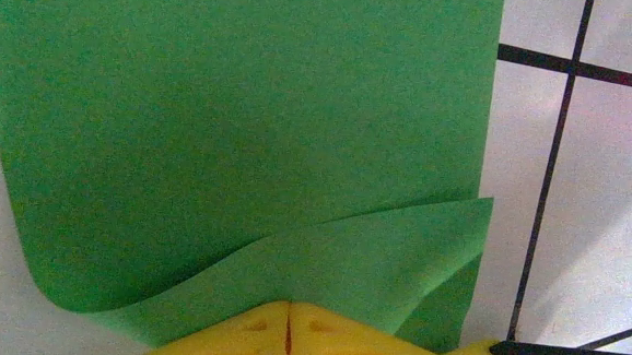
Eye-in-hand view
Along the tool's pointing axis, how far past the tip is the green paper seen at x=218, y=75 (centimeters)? 0.6 cm
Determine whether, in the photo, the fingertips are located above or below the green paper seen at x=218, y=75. below
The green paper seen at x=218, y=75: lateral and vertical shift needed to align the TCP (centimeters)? 1.2 cm left, 5.3 cm up
